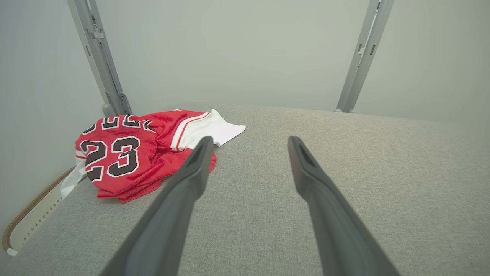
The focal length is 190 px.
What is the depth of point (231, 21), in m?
0.66
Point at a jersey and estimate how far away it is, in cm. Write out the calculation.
Position in the image: (133, 148)
Endpoints: (88, 176), (202, 112)
Size in pixels = √((202 − 88)² + (176 − 112)²) = 131 px
Real size ≈ 22.9 cm
Distance from the camera = focal length × real size / size in pixels = 190 × 22.9 / 131 = 33.2 cm
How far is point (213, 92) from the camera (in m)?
0.82
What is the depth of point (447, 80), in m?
0.68
